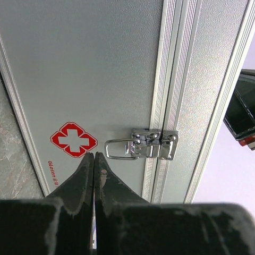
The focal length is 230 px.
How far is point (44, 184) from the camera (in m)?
0.242
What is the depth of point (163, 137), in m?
0.177
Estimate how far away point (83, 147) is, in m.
0.199
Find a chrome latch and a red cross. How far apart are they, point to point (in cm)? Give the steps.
Chrome latch: pixel (141, 146), depth ≈ 18.1 cm
Red cross: pixel (73, 139), depth ≈ 19.4 cm
Gap across the image ≈ 5.5 cm
Depth gap = 19.4 − 18.1 = 1.3 cm
Total distance = √(gap across the image² + depth gap²) = √(5.5² + 1.3²) = 5.7 cm
